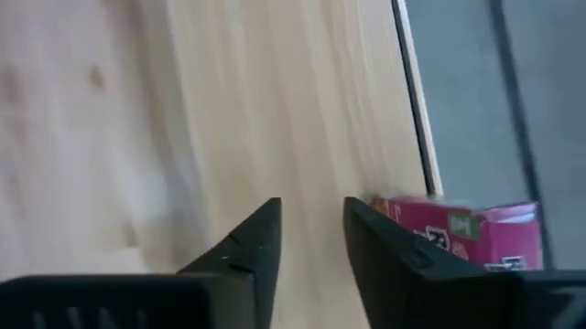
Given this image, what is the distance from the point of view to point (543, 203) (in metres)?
1.382

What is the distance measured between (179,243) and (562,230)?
1823 mm

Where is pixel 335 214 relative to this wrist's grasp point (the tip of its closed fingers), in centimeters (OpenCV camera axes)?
(2.8, 2.5, 14.4)

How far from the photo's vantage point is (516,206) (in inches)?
5.63

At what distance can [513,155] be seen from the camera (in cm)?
134.9

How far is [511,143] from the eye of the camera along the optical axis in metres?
1.348

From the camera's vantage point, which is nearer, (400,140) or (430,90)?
(400,140)

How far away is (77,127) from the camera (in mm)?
252

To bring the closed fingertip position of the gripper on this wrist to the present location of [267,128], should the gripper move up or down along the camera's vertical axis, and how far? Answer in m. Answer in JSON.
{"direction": "up", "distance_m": 0.047}

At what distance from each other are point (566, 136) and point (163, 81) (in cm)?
184.1

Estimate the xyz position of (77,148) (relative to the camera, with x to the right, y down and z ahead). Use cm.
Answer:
(-18.2, -1.3, 25.2)

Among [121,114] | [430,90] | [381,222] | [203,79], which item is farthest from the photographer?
[430,90]

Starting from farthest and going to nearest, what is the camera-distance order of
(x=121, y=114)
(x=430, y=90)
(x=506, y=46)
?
(x=506, y=46)
(x=430, y=90)
(x=121, y=114)

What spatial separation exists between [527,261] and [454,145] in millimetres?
1298

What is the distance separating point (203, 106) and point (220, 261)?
0.190 metres

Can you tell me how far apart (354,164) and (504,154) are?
1.421 m

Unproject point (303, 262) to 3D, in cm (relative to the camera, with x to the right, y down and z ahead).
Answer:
(1.1, 8.3, 24.7)

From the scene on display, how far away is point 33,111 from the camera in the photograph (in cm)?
24.5

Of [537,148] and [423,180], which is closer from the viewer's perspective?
[423,180]

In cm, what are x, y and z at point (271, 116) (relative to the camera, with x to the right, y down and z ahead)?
(-1.6, -3.8, 24.2)

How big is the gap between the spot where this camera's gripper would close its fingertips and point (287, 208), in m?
0.137

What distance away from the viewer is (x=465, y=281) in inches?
1.79

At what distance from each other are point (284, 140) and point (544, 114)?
1.675 meters

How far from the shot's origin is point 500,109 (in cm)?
134.0

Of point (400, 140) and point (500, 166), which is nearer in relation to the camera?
point (400, 140)

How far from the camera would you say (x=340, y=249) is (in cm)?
25.3

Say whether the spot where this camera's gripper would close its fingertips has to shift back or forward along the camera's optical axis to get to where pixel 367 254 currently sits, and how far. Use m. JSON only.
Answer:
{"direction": "back", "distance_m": 0.027}
